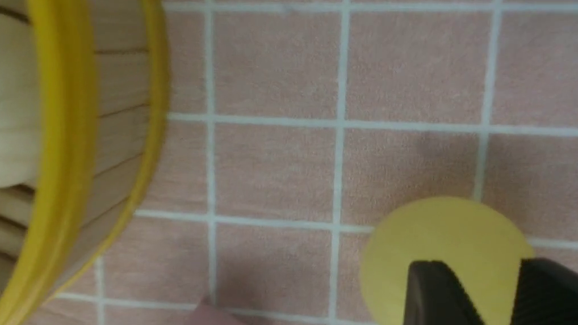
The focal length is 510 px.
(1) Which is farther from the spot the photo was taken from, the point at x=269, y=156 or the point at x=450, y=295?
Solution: the point at x=269, y=156
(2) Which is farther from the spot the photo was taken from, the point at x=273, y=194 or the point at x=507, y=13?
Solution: the point at x=273, y=194
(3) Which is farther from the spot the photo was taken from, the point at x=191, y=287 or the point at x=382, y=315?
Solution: the point at x=191, y=287
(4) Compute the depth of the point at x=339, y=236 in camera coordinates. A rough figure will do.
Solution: 20 centimetres
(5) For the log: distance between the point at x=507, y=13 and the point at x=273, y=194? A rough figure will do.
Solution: 10 centimetres
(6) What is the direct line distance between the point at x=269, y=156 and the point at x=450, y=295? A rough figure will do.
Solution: 12 centimetres
